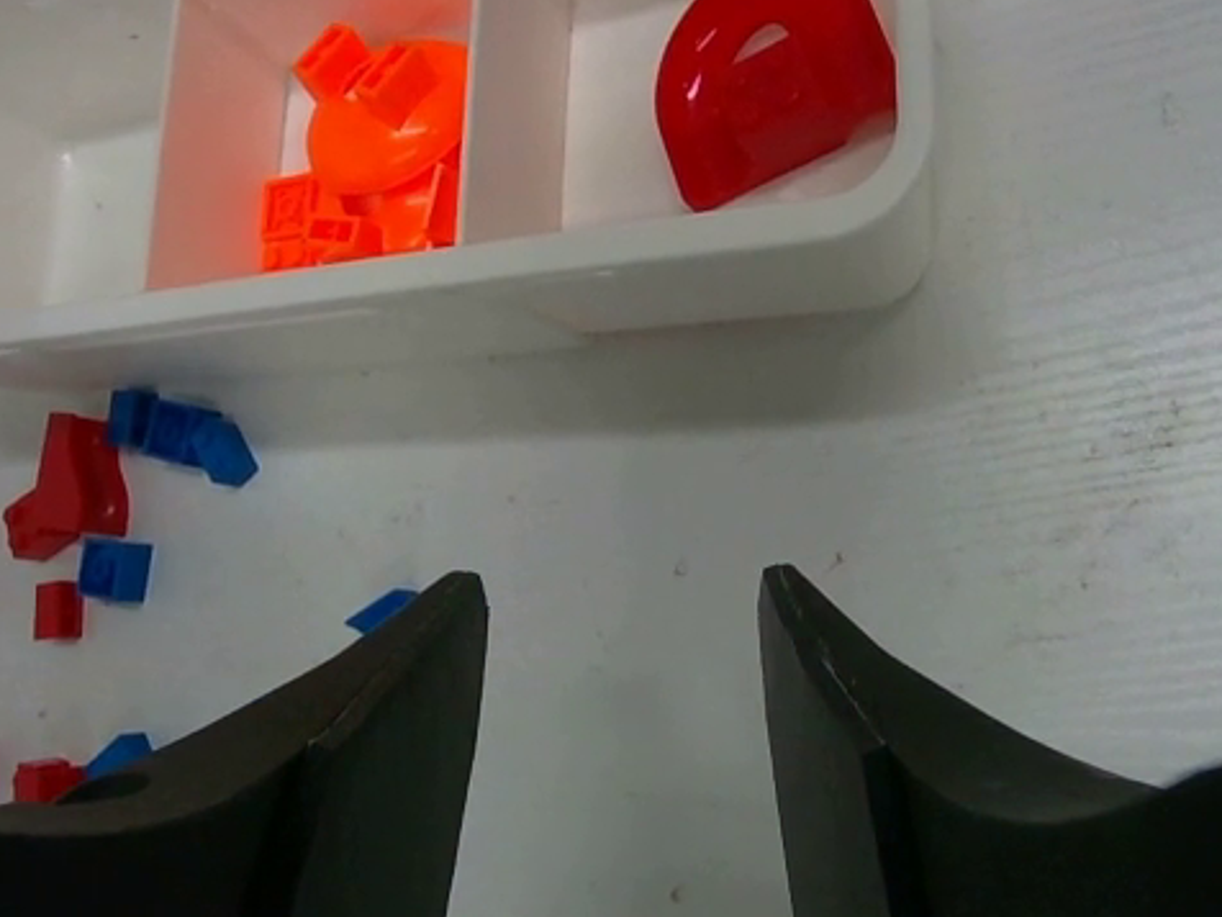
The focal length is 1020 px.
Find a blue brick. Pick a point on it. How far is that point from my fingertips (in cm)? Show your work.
Where the fingertips would meet: pixel (621, 591), depth ≈ 14.9 cm
Blue brick: pixel (114, 574), depth ≈ 26.6 cm
Ahead = object depth - fingertip depth = 26.6 - 14.9 = 11.7 cm
Right of the fingertips ≈ -13.8 cm
Down from the fingertips ≈ 1.1 cm
Total distance = sqrt(ahead^2 + right^2 + down^2) = sqrt(11.7^2 + (-13.8)^2 + 1.1^2) = 18.1 cm
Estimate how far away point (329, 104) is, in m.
0.236
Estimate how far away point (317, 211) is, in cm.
25.2
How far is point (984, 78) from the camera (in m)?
0.198
